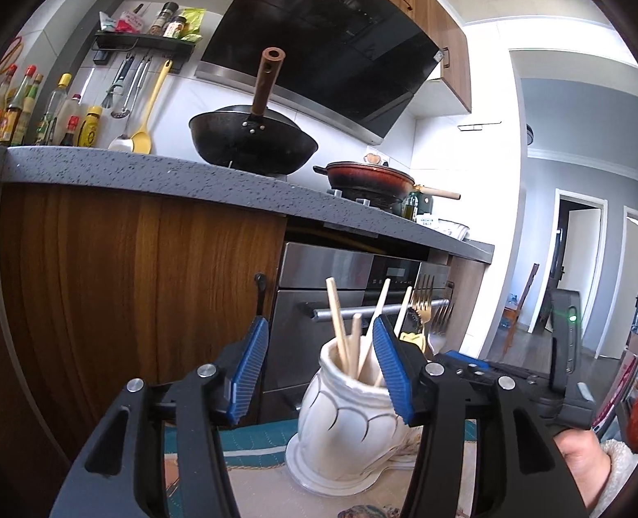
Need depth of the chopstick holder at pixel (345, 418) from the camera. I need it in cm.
14.8 cm
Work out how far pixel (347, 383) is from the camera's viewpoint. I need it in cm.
14.9 cm
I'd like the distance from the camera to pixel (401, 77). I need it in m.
0.877 m
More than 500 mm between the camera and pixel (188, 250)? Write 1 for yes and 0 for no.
0
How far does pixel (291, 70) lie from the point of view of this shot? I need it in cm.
74.9 cm
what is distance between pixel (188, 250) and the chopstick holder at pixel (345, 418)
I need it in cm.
27.5 cm
